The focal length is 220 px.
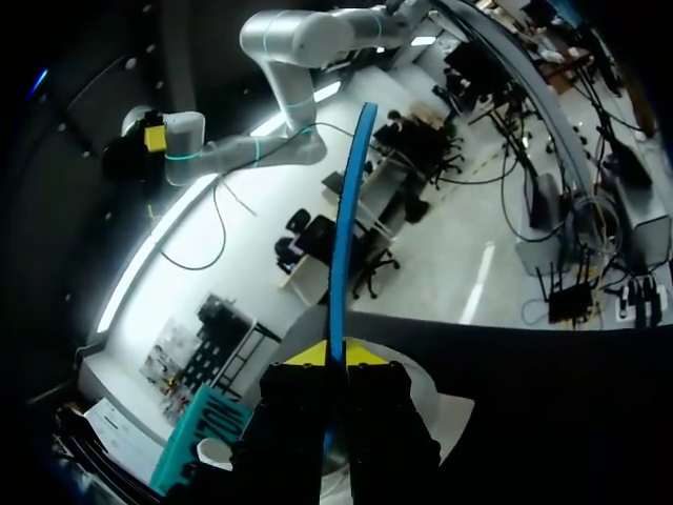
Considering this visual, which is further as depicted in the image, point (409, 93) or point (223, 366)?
point (409, 93)

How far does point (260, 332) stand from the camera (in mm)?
2738

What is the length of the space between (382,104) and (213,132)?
346.3 cm

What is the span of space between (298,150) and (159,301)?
3162 millimetres

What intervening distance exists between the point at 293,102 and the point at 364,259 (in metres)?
2.111

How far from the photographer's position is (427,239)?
2.067 metres

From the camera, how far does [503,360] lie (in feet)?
0.437

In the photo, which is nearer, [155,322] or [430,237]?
[430,237]

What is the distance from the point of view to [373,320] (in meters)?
0.368

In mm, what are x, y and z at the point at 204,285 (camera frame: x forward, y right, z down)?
(2651, -1825, 377)

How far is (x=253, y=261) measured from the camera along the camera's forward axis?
2923 mm

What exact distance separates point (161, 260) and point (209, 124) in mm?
2141

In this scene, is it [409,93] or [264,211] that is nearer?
[264,211]

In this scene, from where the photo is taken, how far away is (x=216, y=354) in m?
2.204

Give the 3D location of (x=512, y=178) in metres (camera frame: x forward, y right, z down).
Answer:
(1.364, 1.494, -0.681)

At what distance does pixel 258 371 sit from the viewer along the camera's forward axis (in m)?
2.735

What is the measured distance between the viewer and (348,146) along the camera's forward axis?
3.762 m

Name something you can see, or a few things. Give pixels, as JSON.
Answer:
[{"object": "insole", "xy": [344, 242]}]
